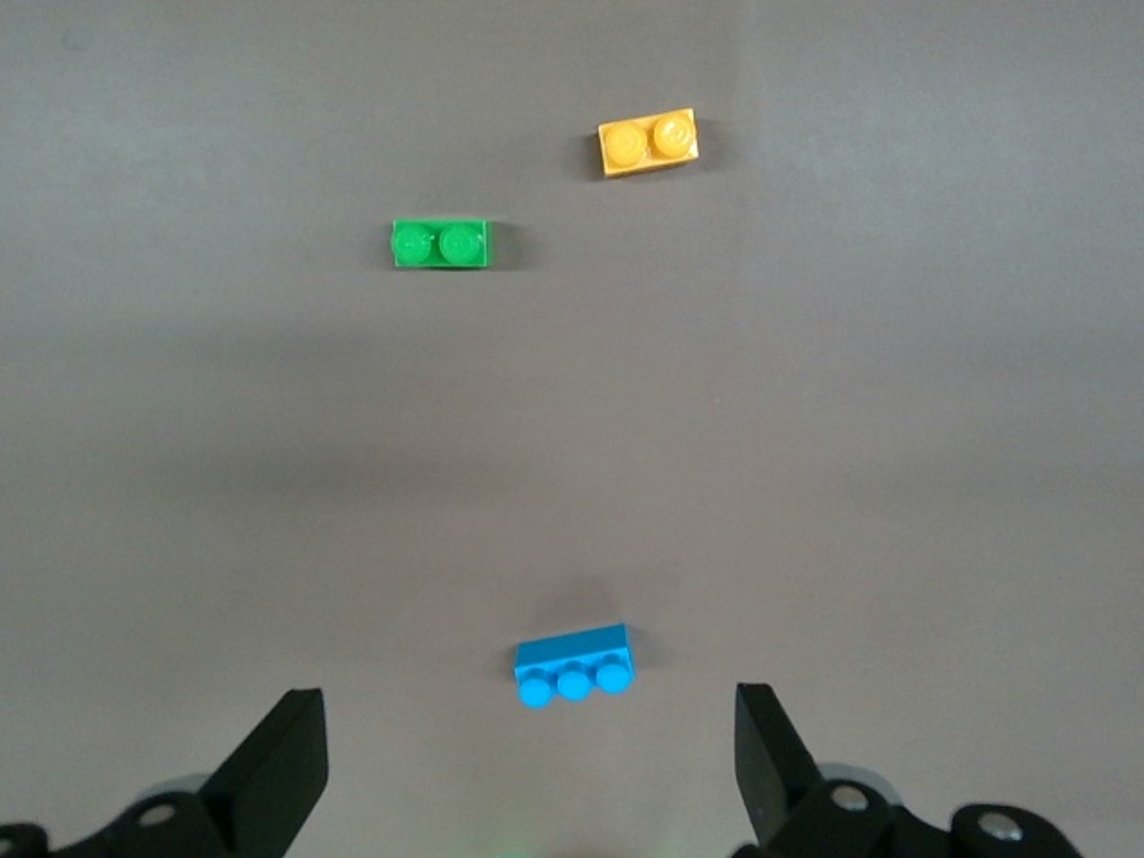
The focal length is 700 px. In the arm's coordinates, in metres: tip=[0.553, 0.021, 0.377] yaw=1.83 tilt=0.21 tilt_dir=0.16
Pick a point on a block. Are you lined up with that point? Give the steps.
Block: pixel (565, 665)
Where the gripper would land: (573, 372)
Offset right in the picture ≈ -0.009 m
Offset up in the picture ≈ -0.239 m
Picture right, in the arm's axes = (cos(yaw), sin(yaw)) = (cos(1.83), sin(1.83)) = (-0.256, 0.967)
Picture up, in the arm's axes = (-sin(yaw), cos(yaw)) = (-0.967, -0.256)
Move = offset right × picture right + offset up × picture up = -0.009 × (-0.256, 0.967) + (-0.239) × (-0.967, -0.256) = (0.233, 0.052) m
New position = tip + move = (0.553, 0.021) + (0.233, 0.052) = (0.786, 0.073) m
Distance to move = √(0.233² + 0.052²) = 0.239 m
Lined up (within 0.02 m)? 0.239 ≥ 0.02, so no
